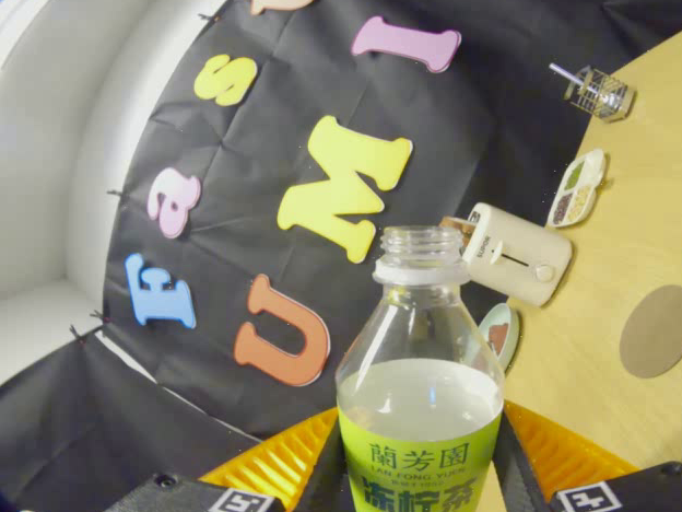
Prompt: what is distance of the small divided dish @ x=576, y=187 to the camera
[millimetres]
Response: 526

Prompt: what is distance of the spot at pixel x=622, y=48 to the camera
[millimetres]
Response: 541

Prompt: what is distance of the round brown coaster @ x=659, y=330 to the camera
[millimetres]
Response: 222

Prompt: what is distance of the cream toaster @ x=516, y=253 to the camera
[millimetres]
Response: 484

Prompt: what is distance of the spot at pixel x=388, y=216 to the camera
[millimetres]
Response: 834

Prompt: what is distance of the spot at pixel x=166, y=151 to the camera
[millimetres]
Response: 1083

